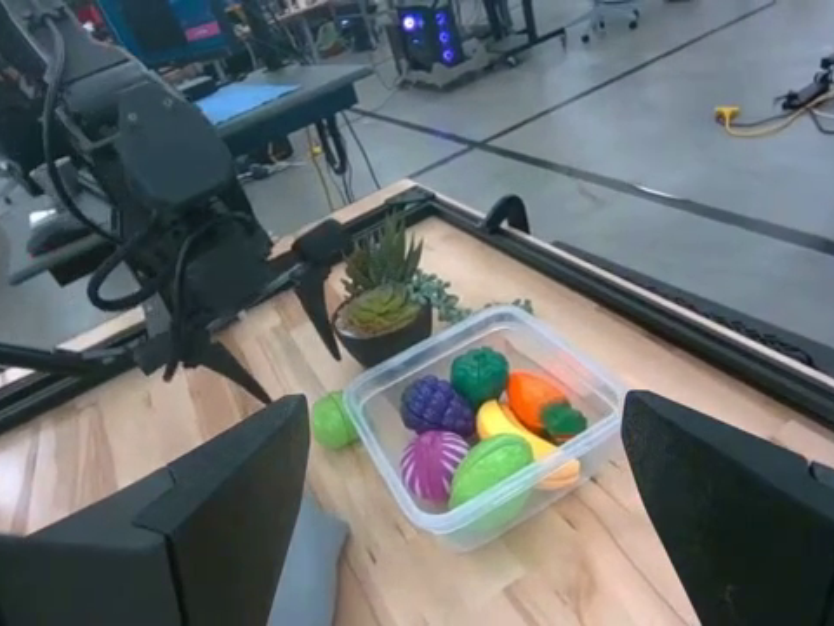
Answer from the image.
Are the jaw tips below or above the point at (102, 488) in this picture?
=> above
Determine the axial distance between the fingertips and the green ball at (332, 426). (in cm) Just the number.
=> 32.5
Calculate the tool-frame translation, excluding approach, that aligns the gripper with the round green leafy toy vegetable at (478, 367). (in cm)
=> right: 4.2, then down: 14.6
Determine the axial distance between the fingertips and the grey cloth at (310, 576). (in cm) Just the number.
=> 19.0
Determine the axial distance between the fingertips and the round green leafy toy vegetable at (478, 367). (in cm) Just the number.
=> 32.2
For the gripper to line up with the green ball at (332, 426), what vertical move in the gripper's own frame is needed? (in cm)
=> down: 20.4
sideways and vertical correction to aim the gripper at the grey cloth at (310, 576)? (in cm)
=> left: 7.9, then down: 23.4
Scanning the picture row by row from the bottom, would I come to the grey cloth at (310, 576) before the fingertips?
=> yes
